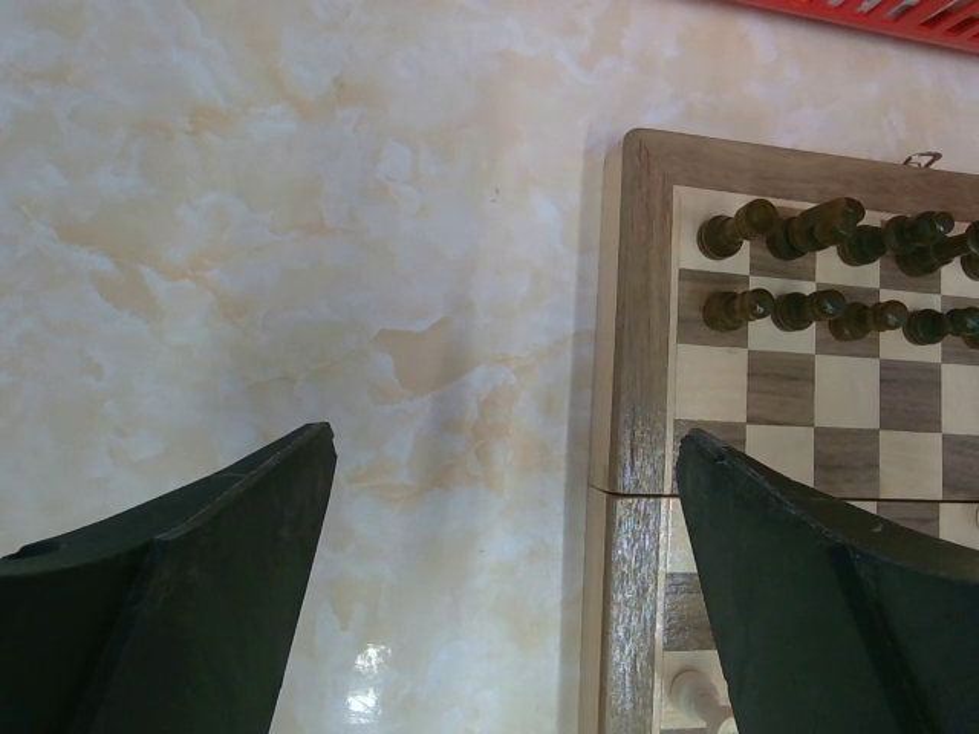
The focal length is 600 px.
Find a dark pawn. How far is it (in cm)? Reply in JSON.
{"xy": [728, 309], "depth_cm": 22.2}
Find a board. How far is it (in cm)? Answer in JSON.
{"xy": [868, 419], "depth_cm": 24.5}
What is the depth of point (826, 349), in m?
0.243
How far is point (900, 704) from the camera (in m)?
0.067
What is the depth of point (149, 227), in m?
0.224
